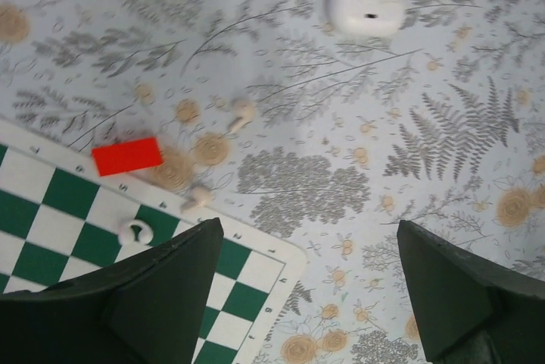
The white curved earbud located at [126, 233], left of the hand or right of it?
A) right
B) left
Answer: B) left
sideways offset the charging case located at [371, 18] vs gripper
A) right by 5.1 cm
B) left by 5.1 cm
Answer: A) right by 5.1 cm
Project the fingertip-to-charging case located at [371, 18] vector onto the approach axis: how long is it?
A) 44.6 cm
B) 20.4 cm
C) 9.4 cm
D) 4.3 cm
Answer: B) 20.4 cm
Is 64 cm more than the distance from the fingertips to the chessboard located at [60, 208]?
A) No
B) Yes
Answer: B) Yes
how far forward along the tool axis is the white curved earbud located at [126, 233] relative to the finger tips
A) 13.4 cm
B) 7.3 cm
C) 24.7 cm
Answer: B) 7.3 cm
